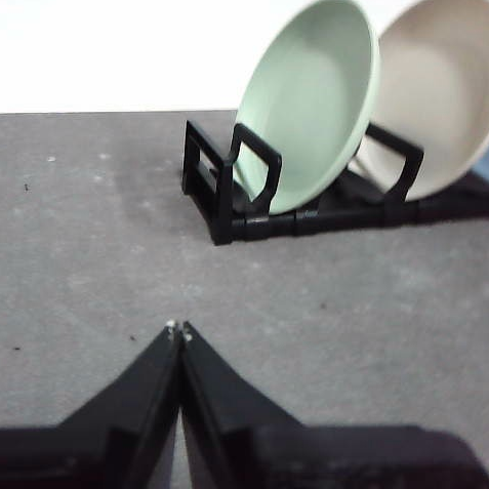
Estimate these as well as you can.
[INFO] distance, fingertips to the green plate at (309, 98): 15.2 in.
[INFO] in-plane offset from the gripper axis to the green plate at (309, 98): 5.0 in right; 1.8 in up.
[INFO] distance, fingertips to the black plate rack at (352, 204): 15.7 in.
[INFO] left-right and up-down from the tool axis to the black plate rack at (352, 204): 7.0 in right; 2.3 in down.
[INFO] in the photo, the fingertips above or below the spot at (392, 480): Above.
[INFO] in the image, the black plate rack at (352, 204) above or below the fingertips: Above.
